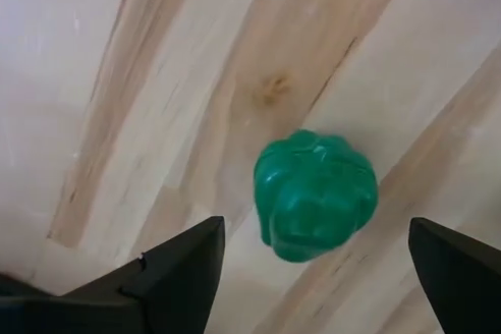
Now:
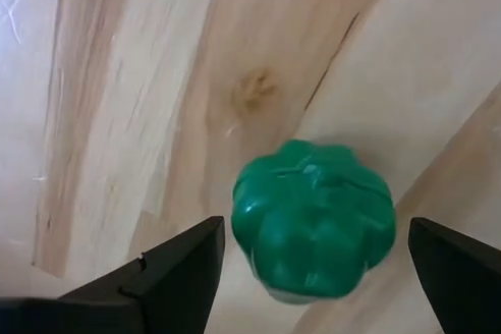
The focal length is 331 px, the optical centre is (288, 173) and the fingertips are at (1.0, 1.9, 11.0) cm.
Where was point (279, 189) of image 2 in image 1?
[294, 164]
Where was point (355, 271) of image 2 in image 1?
[349, 227]
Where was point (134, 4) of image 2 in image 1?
[183, 16]
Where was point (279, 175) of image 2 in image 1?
[295, 153]
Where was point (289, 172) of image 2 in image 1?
[302, 151]
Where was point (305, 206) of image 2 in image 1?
[315, 176]
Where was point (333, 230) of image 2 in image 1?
[335, 196]
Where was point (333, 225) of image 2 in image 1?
[335, 192]
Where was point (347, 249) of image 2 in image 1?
[345, 211]
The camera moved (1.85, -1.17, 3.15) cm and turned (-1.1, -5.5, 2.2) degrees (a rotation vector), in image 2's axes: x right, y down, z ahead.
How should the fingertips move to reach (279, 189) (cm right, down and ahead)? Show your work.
Match in image 1: (294, 164)
Lens distortion: small
With the camera's turn undone = (294, 164) rotated by (1.1, 5.5, -2.2) degrees = (325, 157)
Shift in x = 325 - 279 = 46 px
Pixels from centre = 325 - 288 = 37 px
Depth = (focal length × move right - pixels from centre × move ahead) / shift = (331 × 1.85 - 37 × 3.15) / 46 = (612.35 - 116.55) / 46 = 495.8 / 46 = 10.8 cm
Right of the camera = (x - centre x) × depth / focal length = (279 - 288) × 10.8 / 331 = -0.3 cm
Down from the camera = (y - centre y) × depth / focal length = (189 - 173) × 10.8 / 331 = 0.5 cm
From the fingertips = (right, down, depth) - fingertips = (-0.3, 0.5, 10.8) - (1.0, 1.9, 11.0) = (-1.3, -1.4, -0.2) cm
Between the fingers? maybe
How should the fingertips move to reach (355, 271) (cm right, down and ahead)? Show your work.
Match in image 1: (349, 227)
Lens distortion: small
With the camera's turn undone = (349, 227) rotated by (1.1, 5.5, -2.2) degrees = (384, 219)
Shift in y = 219 - 271 = -52 px
Pixels from centre = 219 - 173 = 46 px
Depth = (focal length × move down - pixels from centre × move ahead) / shift = (331 × (-1.17) - 46 × 3.15) / (-52) = (-387.27 - 144.9) / (-52) = -532.17 / (-52) = 10.2 cm
Right of the camera = (x - centre x) × depth / focal length = (355 - 288) × 10.2 / 331 = 2.1 cm
Down from the camera = (y - centre y) × depth / focal length = (271 - 173) × 10.2 / 331 = 3.0 cm
From the fingertips = (right, down, depth) - fingertips = (2.1, 3.0, 10.2) - (1.0, 1.9, 11.0) = (1.1, 1.1, -0.8) cm
Between the fingers? yes
